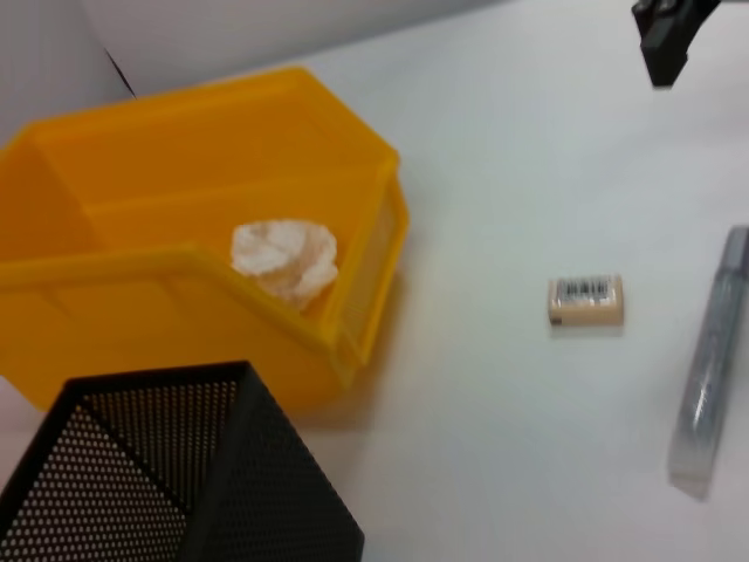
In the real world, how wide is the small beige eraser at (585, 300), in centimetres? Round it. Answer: 3 cm
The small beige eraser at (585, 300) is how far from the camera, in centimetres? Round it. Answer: 32 cm
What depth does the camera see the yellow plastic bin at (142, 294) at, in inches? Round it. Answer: 11 in
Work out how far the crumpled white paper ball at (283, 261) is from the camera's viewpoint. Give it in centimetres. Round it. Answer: 37 cm
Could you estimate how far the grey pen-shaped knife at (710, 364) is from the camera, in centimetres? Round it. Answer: 28 cm
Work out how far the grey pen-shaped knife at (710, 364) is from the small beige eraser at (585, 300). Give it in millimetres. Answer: 61 mm
